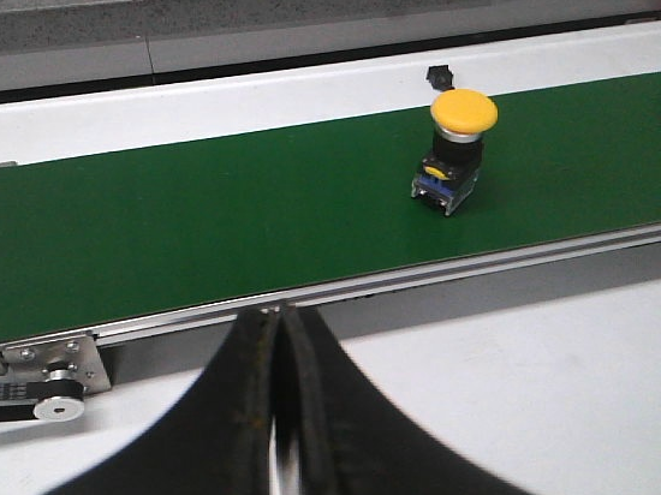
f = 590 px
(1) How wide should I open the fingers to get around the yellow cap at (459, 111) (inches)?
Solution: 1.4
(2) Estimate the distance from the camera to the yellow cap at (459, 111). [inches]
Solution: 13.5
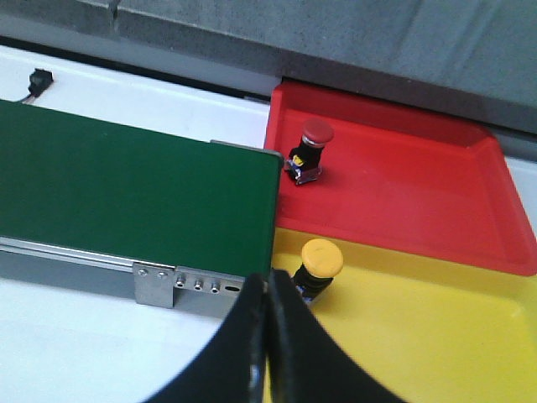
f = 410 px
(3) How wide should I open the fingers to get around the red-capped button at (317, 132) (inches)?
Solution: 1.3
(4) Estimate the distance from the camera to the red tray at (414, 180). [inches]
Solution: 21.6
